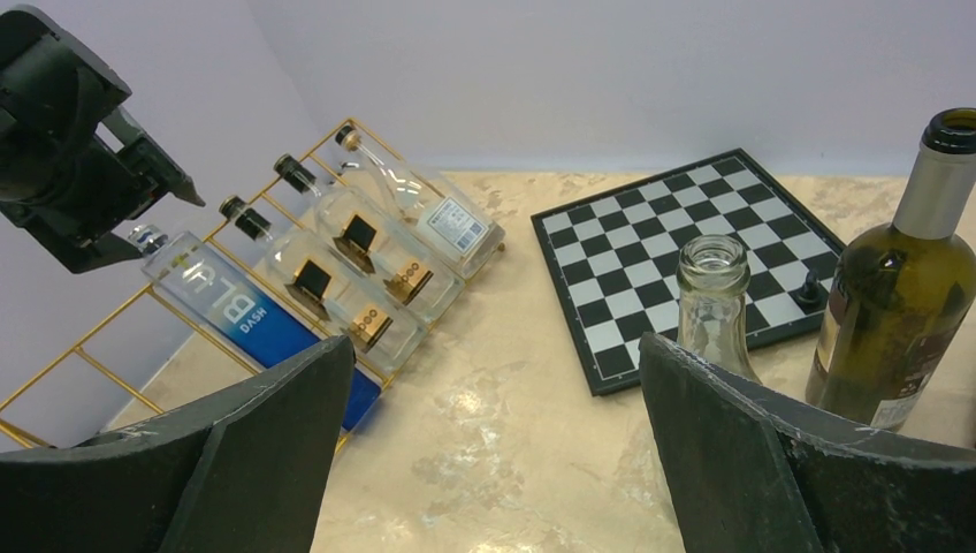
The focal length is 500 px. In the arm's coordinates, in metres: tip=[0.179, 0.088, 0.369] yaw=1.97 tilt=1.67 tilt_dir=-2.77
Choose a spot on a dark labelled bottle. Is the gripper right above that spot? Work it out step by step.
Dark labelled bottle: at (902, 288)
Going straight down, the gripper lands: below the picture
Error right in the picture: about 0.214 m
Error up in the picture: about 0.132 m
Picture right, in the arm's axes = (cos(yaw), sin(yaw)) = (cos(1.97), sin(1.97)) = (-0.389, 0.921)
Picture up, in the arm's axes = (-sin(yaw), cos(yaw)) = (-0.921, -0.389)
Move = error right * picture right + error up * picture up = 0.214 * (-0.389, 0.921) + 0.132 * (-0.921, -0.389) = (-0.205, 0.146) m
New position = tip + move = (0.179, 0.088) + (-0.205, 0.146) = (-0.026, 0.234) m
Distance to move = sqrt((-0.205)^2 + 0.146^2) = 0.252 m
Lined up (within 0.02 m)? 0.252 >= 0.02, so no
